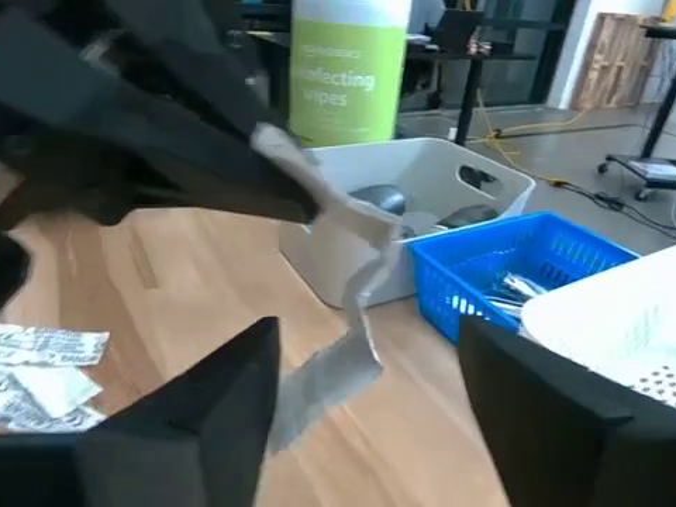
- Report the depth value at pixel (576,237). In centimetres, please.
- 36.5 cm.
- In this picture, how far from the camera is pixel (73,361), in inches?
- 10.6 in.
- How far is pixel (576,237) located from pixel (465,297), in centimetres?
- 14.3 cm.
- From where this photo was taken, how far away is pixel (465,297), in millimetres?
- 285 mm.
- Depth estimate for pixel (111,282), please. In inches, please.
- 13.7 in.
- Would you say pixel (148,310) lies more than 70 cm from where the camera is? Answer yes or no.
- No.
